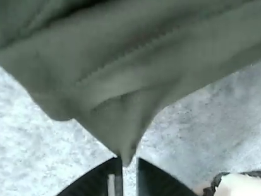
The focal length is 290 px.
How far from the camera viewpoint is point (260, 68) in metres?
0.141

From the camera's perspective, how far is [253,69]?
0.140 m

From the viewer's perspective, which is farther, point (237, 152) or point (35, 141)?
point (237, 152)

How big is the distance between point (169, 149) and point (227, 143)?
0.144 ft

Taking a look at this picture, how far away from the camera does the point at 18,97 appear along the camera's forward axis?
0.114 m

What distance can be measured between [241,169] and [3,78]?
0.636 feet

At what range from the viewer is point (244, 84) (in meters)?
0.148

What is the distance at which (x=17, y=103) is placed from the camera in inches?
4.64

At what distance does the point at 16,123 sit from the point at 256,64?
0.373 feet

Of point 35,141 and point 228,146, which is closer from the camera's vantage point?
point 35,141

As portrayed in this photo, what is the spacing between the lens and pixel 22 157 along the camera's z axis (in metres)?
0.143

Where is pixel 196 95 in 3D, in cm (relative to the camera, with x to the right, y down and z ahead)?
(3.3, -0.1, 14.5)

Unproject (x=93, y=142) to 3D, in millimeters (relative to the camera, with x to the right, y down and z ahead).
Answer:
(-19, 24, 151)

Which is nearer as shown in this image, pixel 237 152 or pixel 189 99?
pixel 189 99

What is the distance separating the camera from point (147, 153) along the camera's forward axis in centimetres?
17.6

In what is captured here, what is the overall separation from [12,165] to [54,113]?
0.150 ft

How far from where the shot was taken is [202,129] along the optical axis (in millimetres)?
172

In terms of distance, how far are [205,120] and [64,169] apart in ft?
0.279

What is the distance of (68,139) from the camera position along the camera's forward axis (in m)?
0.143

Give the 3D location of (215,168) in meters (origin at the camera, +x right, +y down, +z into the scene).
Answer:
(0.065, 0.053, 0.214)

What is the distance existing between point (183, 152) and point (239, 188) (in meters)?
0.057
